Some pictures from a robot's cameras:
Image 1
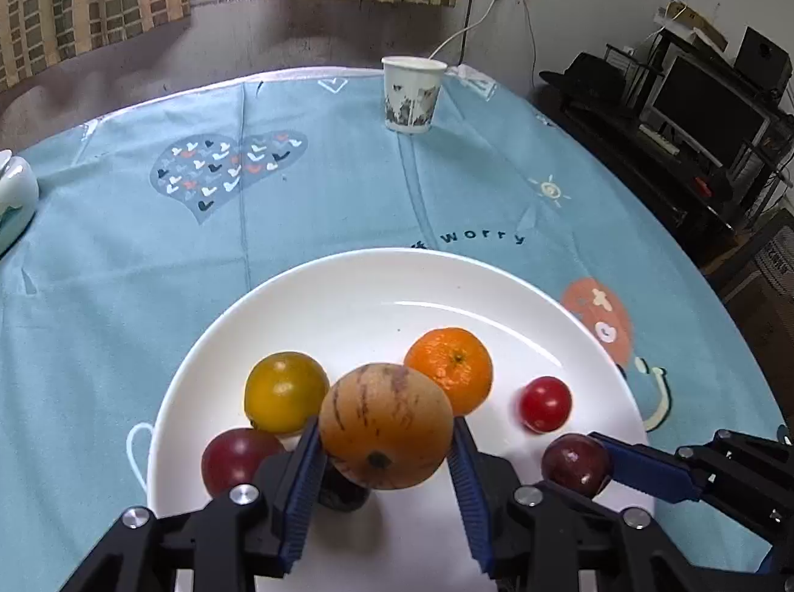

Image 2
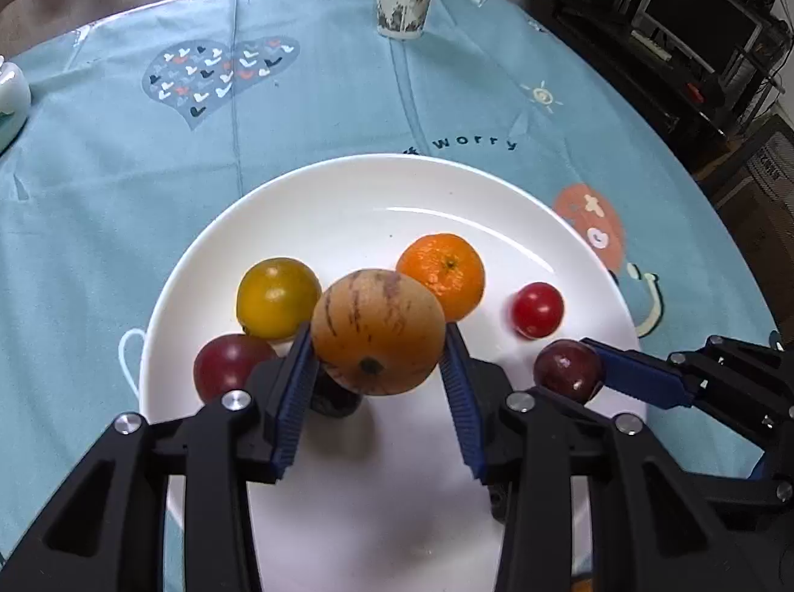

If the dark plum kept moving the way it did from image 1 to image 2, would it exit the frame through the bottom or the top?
The top.
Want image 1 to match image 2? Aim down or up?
Down.
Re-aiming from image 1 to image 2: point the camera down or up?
Down.
